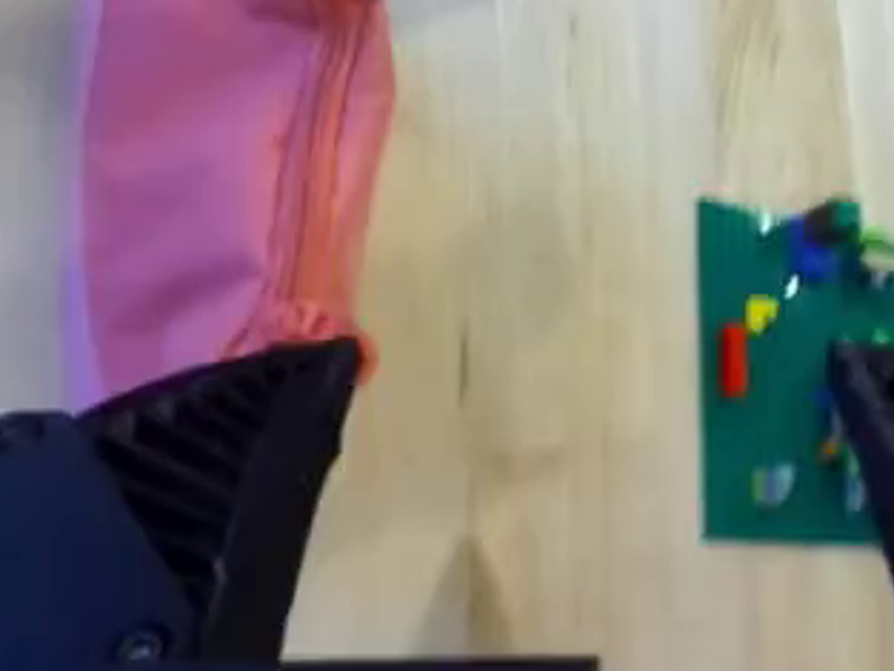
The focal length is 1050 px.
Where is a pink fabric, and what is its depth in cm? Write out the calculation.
Location: (235, 29)
Edges: (79, 120), (384, 135)
Apparent size = sqrt((384 - 79)^2 + (135 - 120)^2) = 305 px
Real size: about 10.1 cm
Depth = focal length * real size / apparent size = 1050 * 10.1 / 305 = 34.8 cm
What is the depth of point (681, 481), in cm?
45.7
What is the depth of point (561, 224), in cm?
46.0
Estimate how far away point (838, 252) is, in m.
0.53
